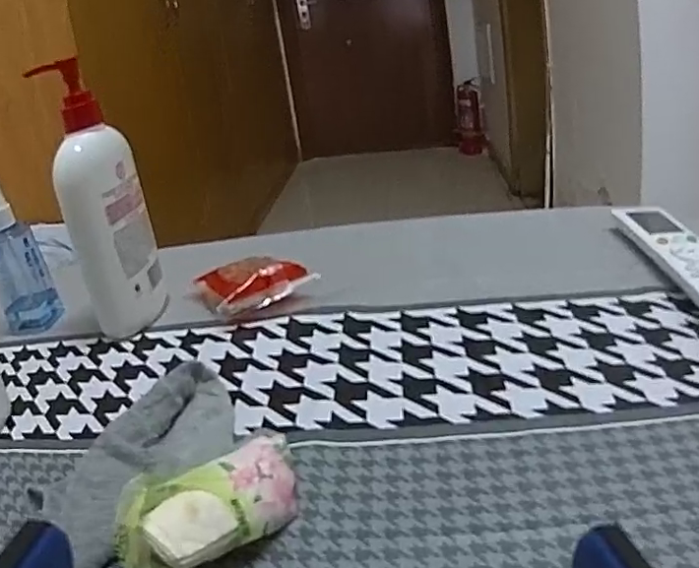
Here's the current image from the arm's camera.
The scene depth at the surface at (282, 57) is 3.68 m.
The scene depth at the surface at (465, 66) is 3.64 m.
The scene depth at the surface at (611, 442) is 0.25 m.
The scene depth at the surface at (693, 347) is 0.31 m.
The scene depth at the surface at (682, 66) is 1.10 m.
The scene depth at the surface at (212, 379) is 0.32 m.
The surface at (445, 183) sits 3.14 m from the camera.
